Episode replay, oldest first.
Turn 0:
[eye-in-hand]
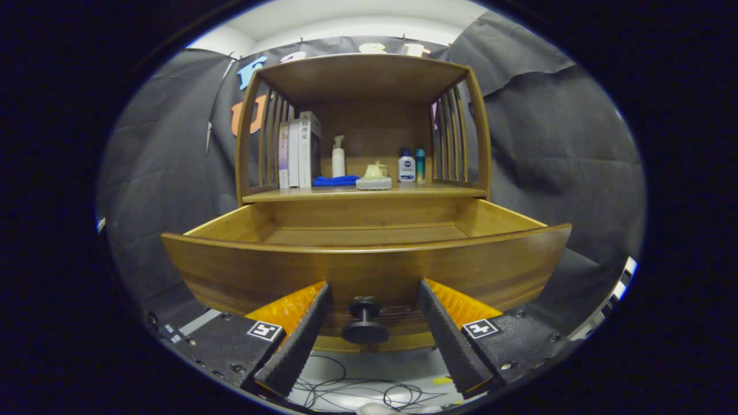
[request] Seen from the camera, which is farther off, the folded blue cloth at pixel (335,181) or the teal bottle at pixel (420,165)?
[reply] Between the folded blue cloth at pixel (335,181) and the teal bottle at pixel (420,165), the object deeper in the scene is the teal bottle.
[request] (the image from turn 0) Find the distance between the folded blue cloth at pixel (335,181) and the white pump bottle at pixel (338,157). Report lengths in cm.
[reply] A string stretched from the folded blue cloth at pixel (335,181) to the white pump bottle at pixel (338,157) would measure 13.7 centimetres.
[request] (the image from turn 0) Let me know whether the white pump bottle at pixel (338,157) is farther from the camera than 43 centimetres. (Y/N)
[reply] Y
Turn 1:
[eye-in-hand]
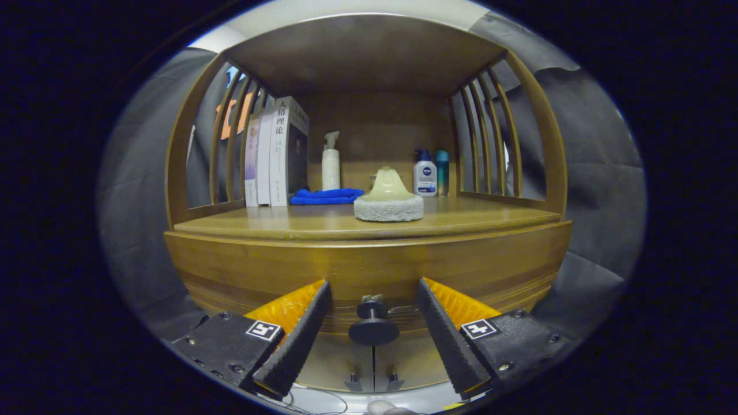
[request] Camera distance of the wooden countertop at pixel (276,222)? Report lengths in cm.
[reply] Seen from the camera, the wooden countertop at pixel (276,222) lies at a depth of 17.8 centimetres.
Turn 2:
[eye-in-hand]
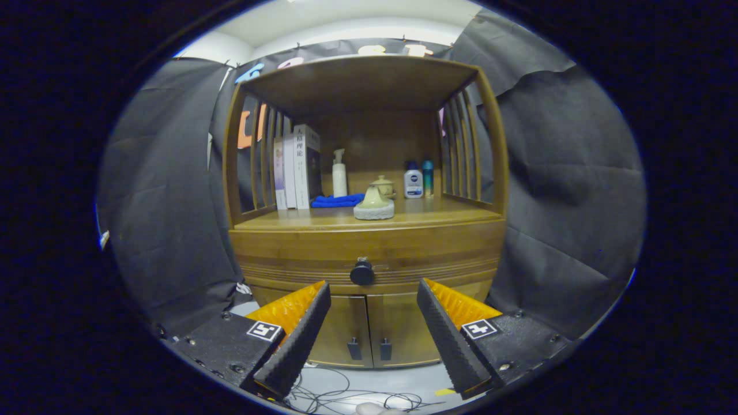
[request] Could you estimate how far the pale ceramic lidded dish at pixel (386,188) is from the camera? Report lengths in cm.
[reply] Measured from the camera, the pale ceramic lidded dish at pixel (386,188) is 55.5 centimetres away.
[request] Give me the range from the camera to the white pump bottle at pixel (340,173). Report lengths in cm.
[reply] Measured from the camera, the white pump bottle at pixel (340,173) is 57.6 centimetres away.
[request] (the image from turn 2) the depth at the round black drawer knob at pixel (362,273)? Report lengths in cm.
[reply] As far as I can tell, the round black drawer knob at pixel (362,273) is 26.5 centimetres from the camera.
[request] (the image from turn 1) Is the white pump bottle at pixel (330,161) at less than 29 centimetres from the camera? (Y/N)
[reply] N
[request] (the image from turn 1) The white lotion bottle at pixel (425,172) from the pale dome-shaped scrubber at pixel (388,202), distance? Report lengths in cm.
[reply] The vector from the white lotion bottle at pixel (425,172) to the pale dome-shaped scrubber at pixel (388,202) has a length of 31.6 centimetres.
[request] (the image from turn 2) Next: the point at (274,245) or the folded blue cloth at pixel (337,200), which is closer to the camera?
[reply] Of the folded blue cloth at pixel (337,200) and the point at (274,245), the one nearer the lens is the point at (274,245).
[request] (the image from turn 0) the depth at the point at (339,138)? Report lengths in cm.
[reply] Relative to the camera, the point at (339,138) sits at a depth of 61.0 centimetres.
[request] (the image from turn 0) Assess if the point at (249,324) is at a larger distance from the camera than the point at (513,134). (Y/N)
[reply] N
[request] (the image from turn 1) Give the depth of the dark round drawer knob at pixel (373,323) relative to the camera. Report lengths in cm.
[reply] The dark round drawer knob at pixel (373,323) sits 10.0 centimetres from the camera.
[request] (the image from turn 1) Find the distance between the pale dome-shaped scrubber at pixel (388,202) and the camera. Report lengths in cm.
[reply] The estimated depth of the pale dome-shaped scrubber at pixel (388,202) from the camera is 17.1 centimetres.
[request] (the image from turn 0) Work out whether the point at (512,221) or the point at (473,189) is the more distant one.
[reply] As for the point at (512,221) and the point at (473,189), the farther away is the point at (473,189).
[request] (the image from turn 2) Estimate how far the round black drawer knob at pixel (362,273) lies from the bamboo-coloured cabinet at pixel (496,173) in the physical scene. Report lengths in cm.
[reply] The distance of the bamboo-coloured cabinet at pixel (496,173) from the round black drawer knob at pixel (362,273) is about 32.3 centimetres.
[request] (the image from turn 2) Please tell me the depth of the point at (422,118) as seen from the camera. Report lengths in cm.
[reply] The camera is separated from the point at (422,118) by 58.3 centimetres.
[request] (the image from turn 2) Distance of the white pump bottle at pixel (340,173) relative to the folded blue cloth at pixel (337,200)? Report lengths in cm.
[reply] Taking depth into account, the folded blue cloth at pixel (337,200) and the white pump bottle at pixel (340,173) are 13.2 centimetres apart.
